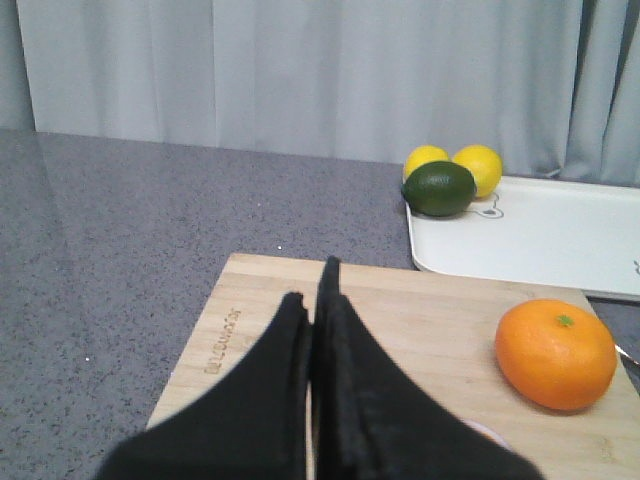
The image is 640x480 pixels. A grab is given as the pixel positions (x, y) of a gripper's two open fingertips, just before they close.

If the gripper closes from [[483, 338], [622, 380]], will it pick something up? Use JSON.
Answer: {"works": true}

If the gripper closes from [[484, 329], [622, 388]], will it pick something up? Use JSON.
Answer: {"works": true}

